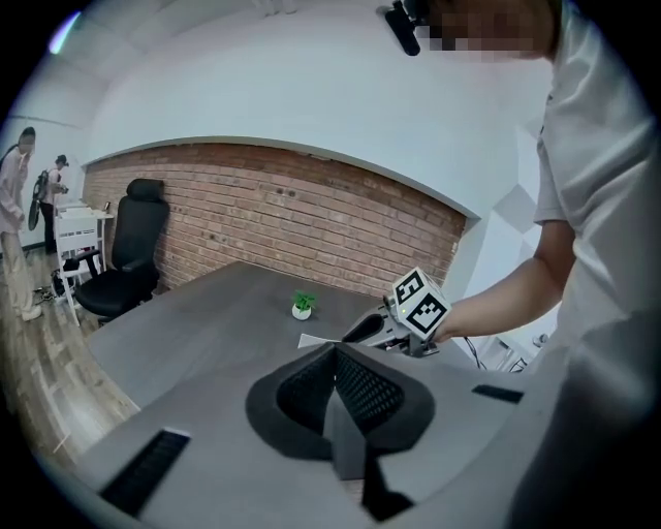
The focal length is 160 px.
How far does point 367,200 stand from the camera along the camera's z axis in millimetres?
799

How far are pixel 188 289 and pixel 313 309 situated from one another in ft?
1.568

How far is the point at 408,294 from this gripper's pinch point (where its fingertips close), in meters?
0.157

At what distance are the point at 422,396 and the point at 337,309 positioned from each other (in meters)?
0.618

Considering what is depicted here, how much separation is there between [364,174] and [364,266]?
51.2cm

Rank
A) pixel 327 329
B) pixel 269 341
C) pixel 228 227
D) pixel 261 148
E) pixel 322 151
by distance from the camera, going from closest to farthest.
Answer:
pixel 269 341, pixel 327 329, pixel 322 151, pixel 261 148, pixel 228 227

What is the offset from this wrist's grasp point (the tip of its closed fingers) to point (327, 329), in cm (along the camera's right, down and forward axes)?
(-1.8, 16.4, 39.7)

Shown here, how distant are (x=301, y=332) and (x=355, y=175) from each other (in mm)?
793

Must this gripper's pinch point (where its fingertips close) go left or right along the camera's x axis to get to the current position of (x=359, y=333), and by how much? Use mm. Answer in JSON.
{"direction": "right", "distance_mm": 48}

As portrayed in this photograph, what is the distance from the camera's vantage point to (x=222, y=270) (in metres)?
0.678

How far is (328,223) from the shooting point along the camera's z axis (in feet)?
2.723

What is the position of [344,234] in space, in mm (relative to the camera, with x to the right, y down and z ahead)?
(74, -171, 842)

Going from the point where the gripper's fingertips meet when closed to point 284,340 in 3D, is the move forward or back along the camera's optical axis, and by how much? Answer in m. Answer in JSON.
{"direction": "forward", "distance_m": 0.289}

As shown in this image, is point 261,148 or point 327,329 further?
point 261,148

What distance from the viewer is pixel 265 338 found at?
0.383 meters

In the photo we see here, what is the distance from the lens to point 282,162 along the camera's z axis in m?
0.751

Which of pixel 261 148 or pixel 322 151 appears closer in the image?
pixel 322 151

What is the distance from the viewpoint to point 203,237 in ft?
2.786

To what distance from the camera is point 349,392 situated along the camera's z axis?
0.084 metres

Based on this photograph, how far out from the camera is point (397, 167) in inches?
24.72

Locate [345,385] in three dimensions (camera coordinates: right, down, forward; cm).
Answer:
(1.0, 8.1, 8.8)

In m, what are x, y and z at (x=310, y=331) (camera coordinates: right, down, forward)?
(-0.065, 0.210, 0.472)

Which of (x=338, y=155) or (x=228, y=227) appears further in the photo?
(x=228, y=227)

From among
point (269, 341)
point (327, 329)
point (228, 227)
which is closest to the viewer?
point (269, 341)

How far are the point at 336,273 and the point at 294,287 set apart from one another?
261 millimetres

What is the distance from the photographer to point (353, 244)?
85.4cm

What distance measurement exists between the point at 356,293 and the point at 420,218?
0.580 m
